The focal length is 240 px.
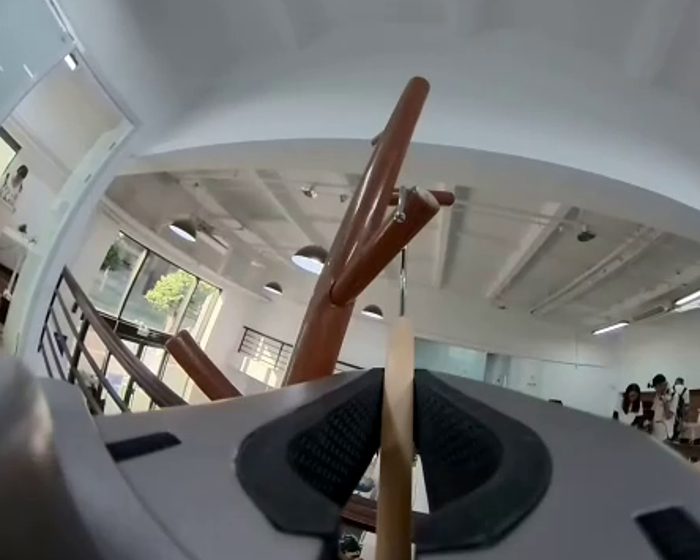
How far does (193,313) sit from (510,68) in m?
8.455

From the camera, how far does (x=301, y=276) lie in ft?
22.978

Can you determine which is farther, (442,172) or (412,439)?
(442,172)

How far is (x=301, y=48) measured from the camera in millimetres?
1464

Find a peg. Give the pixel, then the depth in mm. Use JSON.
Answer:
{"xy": [387, 240], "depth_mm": 147}

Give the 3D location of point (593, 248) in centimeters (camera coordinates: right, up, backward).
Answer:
(367.7, 39.1, -245.4)

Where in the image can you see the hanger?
[396,483]

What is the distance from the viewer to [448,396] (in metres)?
0.083

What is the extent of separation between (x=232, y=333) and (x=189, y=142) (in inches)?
273.42

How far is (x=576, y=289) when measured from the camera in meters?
3.388

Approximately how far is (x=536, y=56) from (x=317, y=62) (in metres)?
1.503

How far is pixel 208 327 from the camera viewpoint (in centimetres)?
697.0

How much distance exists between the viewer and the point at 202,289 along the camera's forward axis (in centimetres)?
710.5

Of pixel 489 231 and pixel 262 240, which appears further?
pixel 262 240

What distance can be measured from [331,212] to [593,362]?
22.666ft

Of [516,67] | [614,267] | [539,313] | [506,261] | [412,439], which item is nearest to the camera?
[412,439]

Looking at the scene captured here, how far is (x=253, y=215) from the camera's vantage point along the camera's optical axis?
5.055 meters

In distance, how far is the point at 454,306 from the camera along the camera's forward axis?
5.828 metres

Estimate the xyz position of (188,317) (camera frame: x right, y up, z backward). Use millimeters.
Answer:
(-4782, -1174, -6674)
